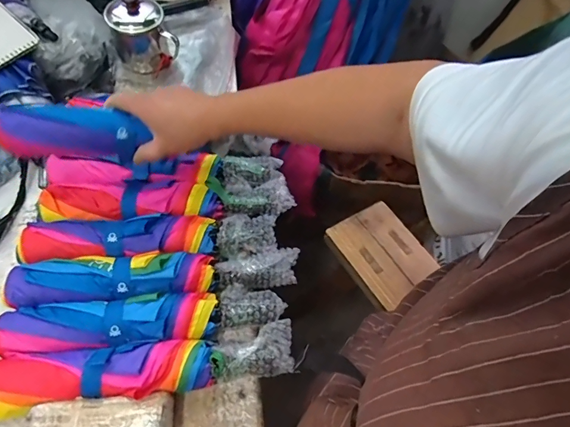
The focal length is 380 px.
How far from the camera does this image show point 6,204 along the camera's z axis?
52.5 centimetres

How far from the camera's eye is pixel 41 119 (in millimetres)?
411

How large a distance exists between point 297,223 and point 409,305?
754mm

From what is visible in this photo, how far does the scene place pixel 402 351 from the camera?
224 millimetres

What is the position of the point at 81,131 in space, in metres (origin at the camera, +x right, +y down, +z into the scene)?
(-0.229, -0.093, 0.426)

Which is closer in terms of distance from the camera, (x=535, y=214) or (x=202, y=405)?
(x=535, y=214)

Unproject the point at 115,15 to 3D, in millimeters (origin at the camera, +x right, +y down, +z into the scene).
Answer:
(-264, -309, 590)

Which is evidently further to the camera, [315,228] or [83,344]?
[315,228]

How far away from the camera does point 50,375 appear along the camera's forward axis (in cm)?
37.6

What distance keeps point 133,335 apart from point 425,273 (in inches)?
19.85

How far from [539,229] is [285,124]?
278 millimetres

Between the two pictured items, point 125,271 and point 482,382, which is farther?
point 125,271

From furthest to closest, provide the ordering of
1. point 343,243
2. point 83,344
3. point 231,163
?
point 343,243, point 231,163, point 83,344

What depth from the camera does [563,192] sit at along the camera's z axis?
0.496 ft

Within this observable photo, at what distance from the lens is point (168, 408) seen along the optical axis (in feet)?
1.25

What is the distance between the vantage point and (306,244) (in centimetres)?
109.2

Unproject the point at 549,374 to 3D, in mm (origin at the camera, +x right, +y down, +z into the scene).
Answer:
(103, 63, 147)

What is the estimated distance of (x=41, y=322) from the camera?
404 mm

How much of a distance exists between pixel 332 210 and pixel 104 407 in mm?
761

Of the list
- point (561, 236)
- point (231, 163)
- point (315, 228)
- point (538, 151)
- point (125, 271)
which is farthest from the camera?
point (315, 228)

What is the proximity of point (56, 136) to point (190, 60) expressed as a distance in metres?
0.29

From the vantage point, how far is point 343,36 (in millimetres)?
870

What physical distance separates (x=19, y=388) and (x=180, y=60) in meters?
0.52
